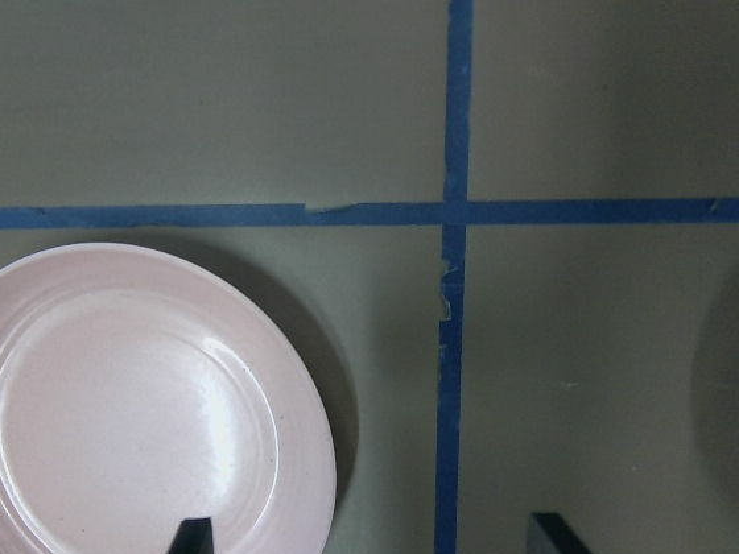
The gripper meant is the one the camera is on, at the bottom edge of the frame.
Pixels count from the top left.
Give the distance from the end effector fingertips to the pink plate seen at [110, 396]. Roughly is fine.
roughly 178 mm
